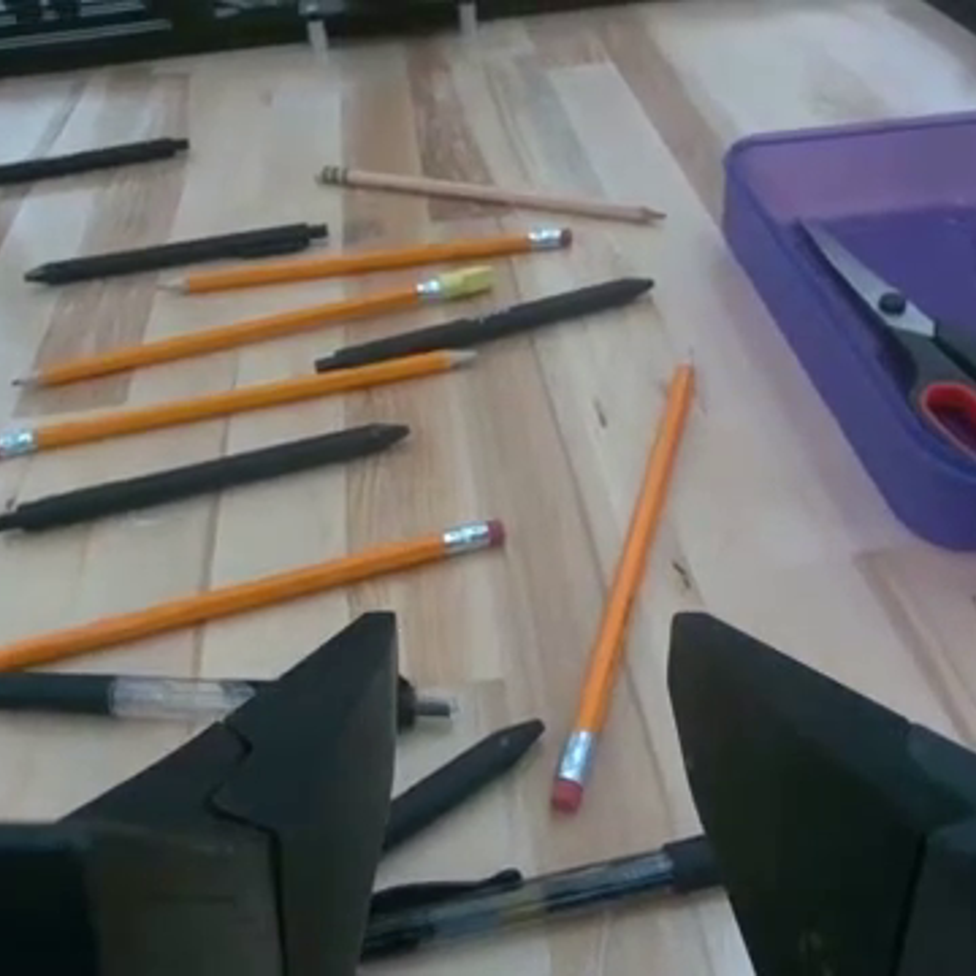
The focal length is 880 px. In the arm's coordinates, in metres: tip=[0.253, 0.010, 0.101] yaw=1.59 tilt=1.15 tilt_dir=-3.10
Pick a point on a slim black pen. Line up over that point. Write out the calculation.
Slim black pen: at (139, 492)
Going straight down, the gripper lands at: (531, 960)
Gap right in the picture: about -0.124 m
Gap up in the picture: about 0.147 m
Picture right, in the arm's axes = (cos(yaw), sin(yaw)) = (cos(1.59), sin(1.59)) = (-0.019, 1.000)
Picture up, in the arm's axes = (-sin(yaw), cos(yaw)) = (-1.000, -0.019)
Move = gap right * picture right + gap up * picture up = -0.124 * (-0.019, 1.000) + 0.147 * (-1.000, -0.019) = (-0.145, -0.127) m
New position = tip + move = (0.253, 0.010) + (-0.145, -0.127) = (0.108, -0.117) m
Distance to move = sqrt((-0.145)^2 + (-0.127)^2) = 0.193 m
Lined up already (within 0.02 m)? 0.193 >= 0.02, so no
